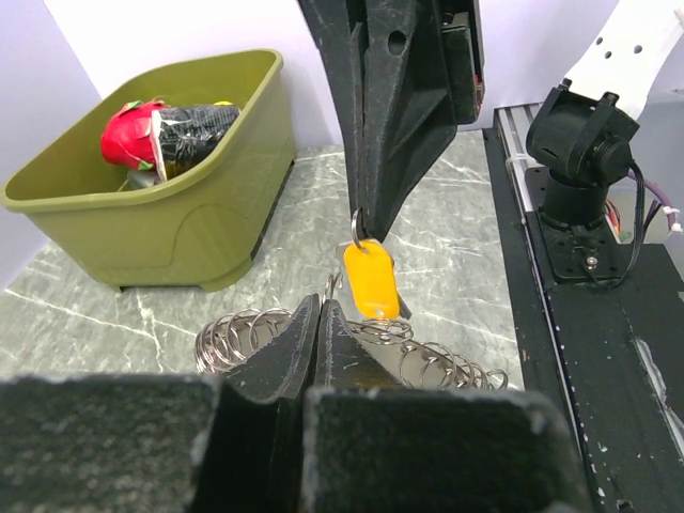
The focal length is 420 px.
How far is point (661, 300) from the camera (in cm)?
38.9
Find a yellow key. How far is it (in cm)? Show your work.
Location: (369, 267)
Edges: (349, 284), (394, 276)
Size in pixels = √((394 - 349)² + (284 - 276)²) = 46 px
True size ≈ 2.2 cm
Depth = focal length × true size / size in pixels = 420 × 2.2 / 46 = 20.1 cm
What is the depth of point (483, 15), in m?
0.61
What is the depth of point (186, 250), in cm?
46.2
